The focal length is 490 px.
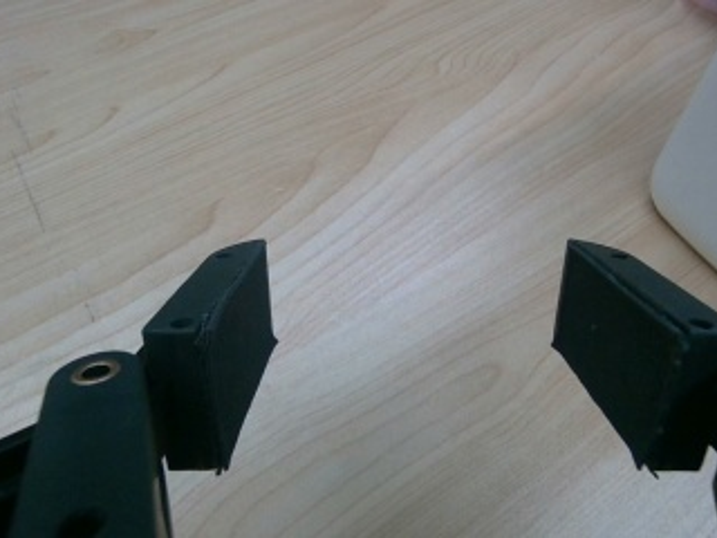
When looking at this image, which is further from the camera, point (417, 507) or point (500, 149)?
point (500, 149)

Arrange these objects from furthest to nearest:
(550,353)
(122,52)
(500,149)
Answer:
1. (122,52)
2. (500,149)
3. (550,353)

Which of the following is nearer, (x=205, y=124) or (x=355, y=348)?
(x=355, y=348)

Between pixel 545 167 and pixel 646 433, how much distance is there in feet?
0.577

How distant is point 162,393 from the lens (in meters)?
0.075

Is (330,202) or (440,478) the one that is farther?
(330,202)

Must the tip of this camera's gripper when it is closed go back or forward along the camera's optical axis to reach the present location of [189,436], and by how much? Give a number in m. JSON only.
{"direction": "back", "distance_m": 0.037}

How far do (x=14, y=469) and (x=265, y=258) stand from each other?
0.181 ft

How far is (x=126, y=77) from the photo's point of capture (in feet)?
0.920

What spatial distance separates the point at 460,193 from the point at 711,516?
0.148 meters

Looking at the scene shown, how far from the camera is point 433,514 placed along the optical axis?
0.147 metres

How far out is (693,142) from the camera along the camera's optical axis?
0.587 ft

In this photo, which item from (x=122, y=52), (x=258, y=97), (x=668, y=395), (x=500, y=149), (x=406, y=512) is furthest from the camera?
(x=122, y=52)

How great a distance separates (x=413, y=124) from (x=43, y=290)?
0.599 feet

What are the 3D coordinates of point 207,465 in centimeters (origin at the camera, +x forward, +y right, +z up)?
(7.8, -2.4, -3.1)

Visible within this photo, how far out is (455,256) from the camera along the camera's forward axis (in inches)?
7.91

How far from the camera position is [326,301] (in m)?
0.191

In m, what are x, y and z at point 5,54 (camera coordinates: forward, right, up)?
(0.297, -0.211, 0.128)

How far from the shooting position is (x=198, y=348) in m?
0.072

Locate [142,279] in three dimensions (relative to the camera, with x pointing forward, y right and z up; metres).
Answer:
(0.200, -0.088, -0.004)

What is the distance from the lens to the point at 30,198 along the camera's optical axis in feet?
0.751

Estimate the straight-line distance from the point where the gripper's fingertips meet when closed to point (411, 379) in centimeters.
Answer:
6.7

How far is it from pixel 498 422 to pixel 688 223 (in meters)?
0.116

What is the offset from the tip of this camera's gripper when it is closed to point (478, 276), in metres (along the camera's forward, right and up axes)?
(0.082, 0.035, 0.004)

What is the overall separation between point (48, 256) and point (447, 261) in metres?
0.167

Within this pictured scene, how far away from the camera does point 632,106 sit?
0.252 metres

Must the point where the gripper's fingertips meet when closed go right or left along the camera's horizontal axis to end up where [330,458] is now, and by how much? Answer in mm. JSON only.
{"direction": "left", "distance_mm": 23}
